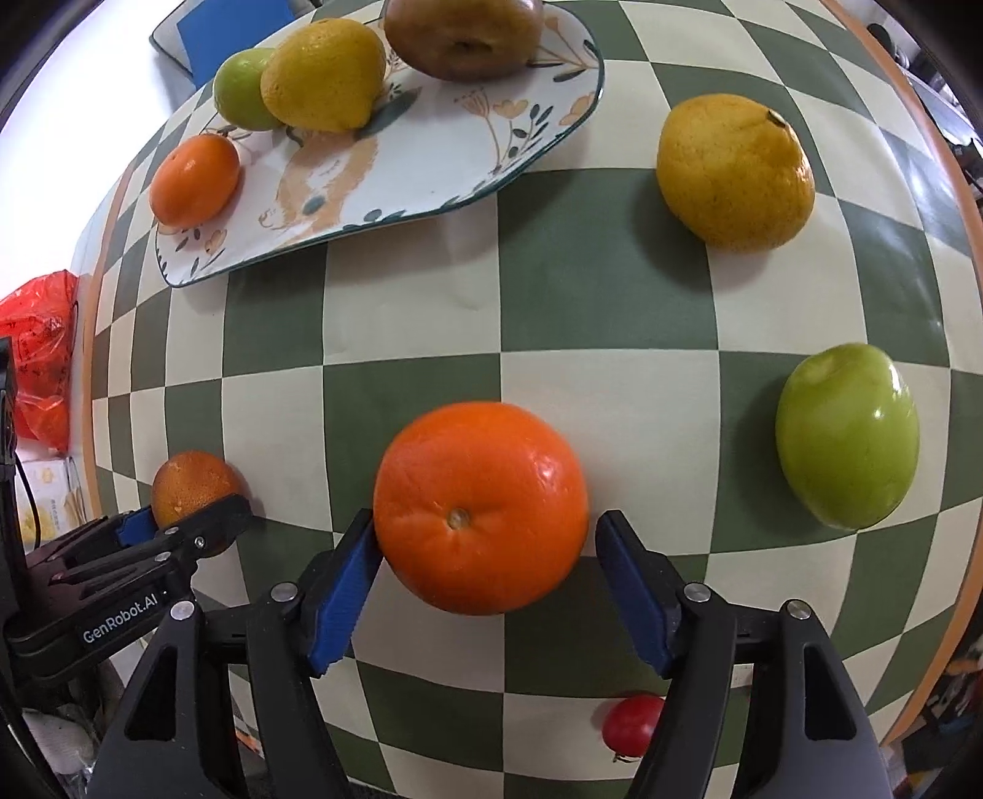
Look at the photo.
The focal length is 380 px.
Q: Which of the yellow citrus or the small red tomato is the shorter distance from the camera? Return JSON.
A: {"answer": "yellow citrus"}
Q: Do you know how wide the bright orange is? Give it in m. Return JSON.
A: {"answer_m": 0.058}
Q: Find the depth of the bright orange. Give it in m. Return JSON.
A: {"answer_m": 0.088}
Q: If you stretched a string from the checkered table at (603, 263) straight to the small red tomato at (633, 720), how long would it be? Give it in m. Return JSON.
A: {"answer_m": 0.181}
